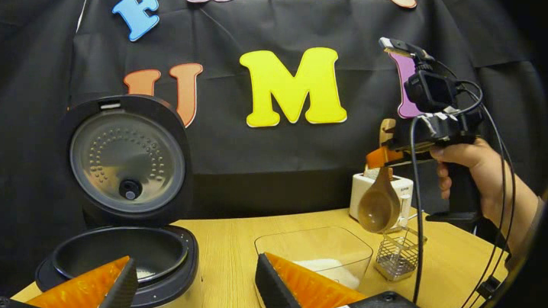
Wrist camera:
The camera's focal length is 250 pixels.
**Question:** Point (6, 174): how much farther than point (145, 187) (mm)? A rough figure will do. Write numbers in words.
**Answer:** One hundred five millimetres

**Question:** Point (219, 27) closer than 1700 millimetres to the lens? Answer yes or no.
**Answer:** Yes

**Question:** Could you estimate how far point (171, 71) is from the camera (mm)? A rough figure will do. Write numbers in words.
**Answer:** Seven hundred eighty-four millimetres

**Question:** depth of point (385, 88)
Give it in mm. A rough figure will do. Write numbers in words.
**Answer:** Seven hundred seventy-three millimetres

**Question:** From where this photo was taken, how far away is point (221, 127) (mm)? A rough figure will do. Write numbers in words.
**Answer:** Seven hundred ninety-two millimetres

**Question:** Let me know the depth of point (265, 136). Give it in mm. A rough figure will do. Write numbers in words.
**Answer:** Seven hundred ninety-eight millimetres

**Question:** Give me the direct distance from point (219, 27) to point (385, 88). Give it in mm. A rough figure will do. Write numbers in words.
**Answer:** Six hundred forty-five millimetres

